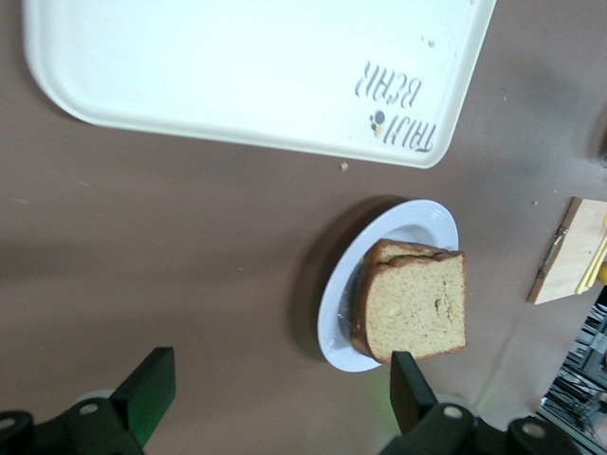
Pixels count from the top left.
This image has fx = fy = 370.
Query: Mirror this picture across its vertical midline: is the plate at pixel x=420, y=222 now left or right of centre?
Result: left
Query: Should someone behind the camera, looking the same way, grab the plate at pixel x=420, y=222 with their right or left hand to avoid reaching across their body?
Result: right
